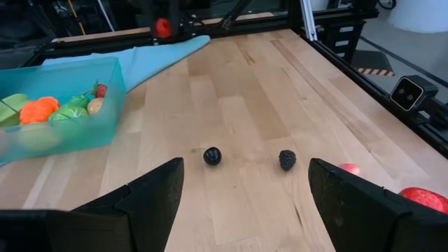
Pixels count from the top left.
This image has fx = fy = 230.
Question: How far off is the dark berries seen at (212, 155) from whoever took this picture? (in millimeters)
Answer: Around 306 mm

Question: You're trying to reach the dark berries seen at (212, 155). Move left or right?
Answer: Left

